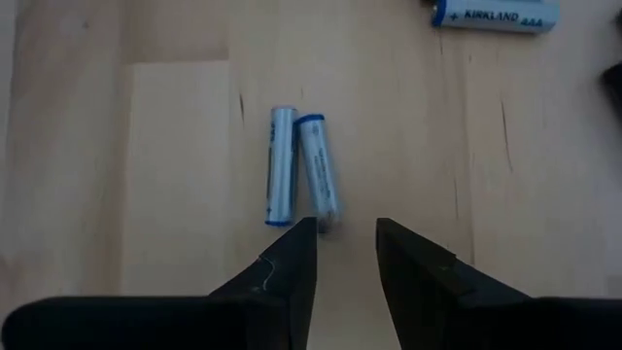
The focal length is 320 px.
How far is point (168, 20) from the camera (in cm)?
12.9
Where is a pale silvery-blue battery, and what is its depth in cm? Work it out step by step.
Position in the image: (526, 16)
Edges: (432, 16), (559, 16)
Span in the image = 559 - 432 = 127 px
True span: about 4.5 cm
Depth = focal length * true span / span in the image = 320 * 4.5 / 127 = 11.3 cm
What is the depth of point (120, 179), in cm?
12.4
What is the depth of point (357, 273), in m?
0.116
